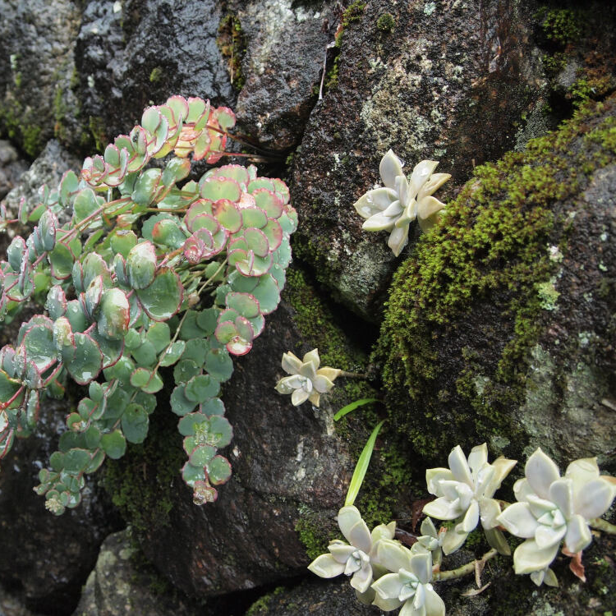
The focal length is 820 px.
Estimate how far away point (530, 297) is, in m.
0.452
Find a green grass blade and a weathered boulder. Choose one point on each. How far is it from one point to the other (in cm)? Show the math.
Green grass blade: at (362, 466), depth ≈ 51.9 cm
Weathered boulder: at (264, 466), depth ≈ 55.2 cm
Gap across the image ≈ 6.0 cm
Depth gap = 55.2 − 51.9 = 3.3 cm
Distance = √(gap across the image² + depth gap²) = √(6.0² + 3.3²) = 6.8 cm
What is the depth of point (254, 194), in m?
0.496
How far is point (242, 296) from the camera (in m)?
0.488
